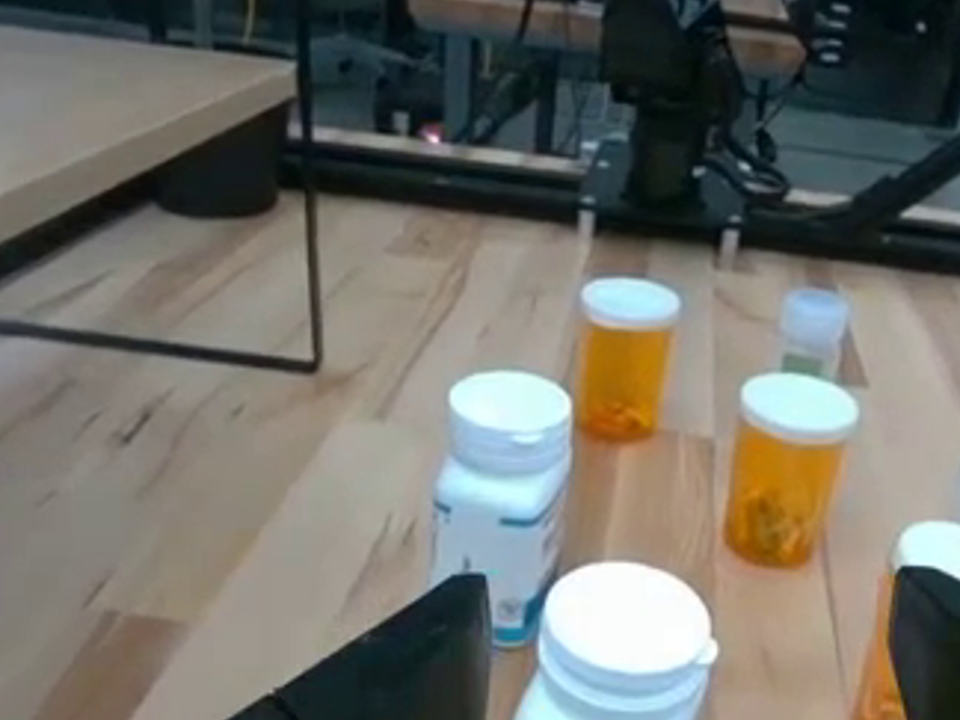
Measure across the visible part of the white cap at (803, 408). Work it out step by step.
True size ≈ 4.4 cm
Endpoints: (742, 408), (857, 408)
Size in pixels = 857 − 742 = 115 px
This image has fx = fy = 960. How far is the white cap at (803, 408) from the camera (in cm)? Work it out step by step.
Distance from the camera = focal length × true size / size in pixels = 960 × 4.4 / 115 = 36.7 cm
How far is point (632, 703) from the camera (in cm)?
21.1
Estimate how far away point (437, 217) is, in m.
0.714
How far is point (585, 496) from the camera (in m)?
0.416
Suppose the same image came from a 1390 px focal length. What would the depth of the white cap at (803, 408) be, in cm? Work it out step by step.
Distance from the camera = focal length × true size / size in pixels = 1390 × 4.4 / 115 = 53.2 cm
